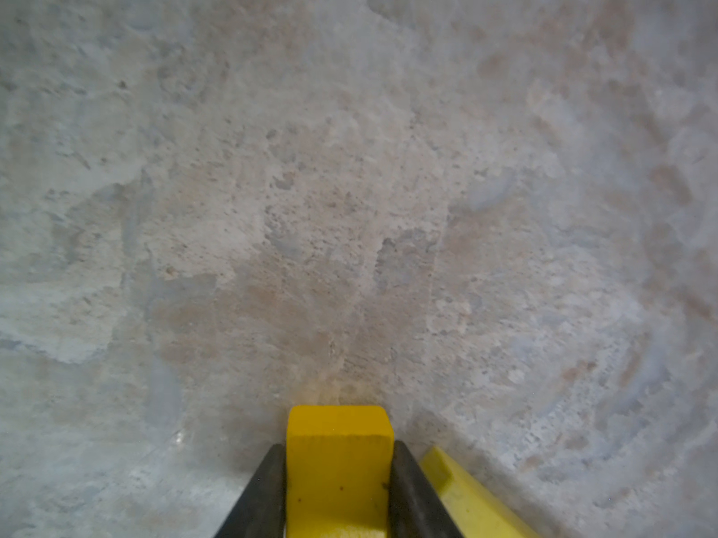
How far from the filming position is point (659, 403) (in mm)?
105

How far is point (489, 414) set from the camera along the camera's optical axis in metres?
0.099

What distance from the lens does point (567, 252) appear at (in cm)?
9.6

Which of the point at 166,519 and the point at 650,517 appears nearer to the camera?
the point at 166,519

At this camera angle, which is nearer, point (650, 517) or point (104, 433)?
point (104, 433)

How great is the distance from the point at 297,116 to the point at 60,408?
102 mm

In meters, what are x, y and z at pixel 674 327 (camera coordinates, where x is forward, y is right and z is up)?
(0.103, 0.101, -0.018)

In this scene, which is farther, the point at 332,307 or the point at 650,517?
the point at 650,517

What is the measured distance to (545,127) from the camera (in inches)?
3.55

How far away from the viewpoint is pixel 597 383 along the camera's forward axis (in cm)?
10.3

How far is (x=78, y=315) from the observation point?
0.077 m

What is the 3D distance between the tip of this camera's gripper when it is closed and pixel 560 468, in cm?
7.7

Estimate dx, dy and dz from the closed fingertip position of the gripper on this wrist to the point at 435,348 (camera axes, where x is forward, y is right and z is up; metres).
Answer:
(0.001, 0.030, 0.031)

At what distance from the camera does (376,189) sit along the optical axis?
3.39 inches

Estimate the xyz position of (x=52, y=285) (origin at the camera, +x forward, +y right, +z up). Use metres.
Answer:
(0.075, -0.083, -0.004)

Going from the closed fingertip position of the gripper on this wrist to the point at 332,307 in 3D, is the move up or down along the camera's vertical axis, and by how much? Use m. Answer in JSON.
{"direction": "up", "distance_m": 0.044}

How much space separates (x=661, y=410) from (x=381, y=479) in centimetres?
9.9

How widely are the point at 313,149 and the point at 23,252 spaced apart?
81 millimetres

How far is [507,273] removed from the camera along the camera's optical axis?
0.311ft

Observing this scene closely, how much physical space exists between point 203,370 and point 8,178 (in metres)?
0.068

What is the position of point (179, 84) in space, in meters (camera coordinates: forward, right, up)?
(0.075, -0.046, 0.044)

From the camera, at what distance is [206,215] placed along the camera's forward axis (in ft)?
0.262

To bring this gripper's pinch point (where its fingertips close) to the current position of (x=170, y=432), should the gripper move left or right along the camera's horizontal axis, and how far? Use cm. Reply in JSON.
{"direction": "left", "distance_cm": 5.0}

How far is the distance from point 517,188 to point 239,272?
83 mm

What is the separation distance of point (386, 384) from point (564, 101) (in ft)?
0.302
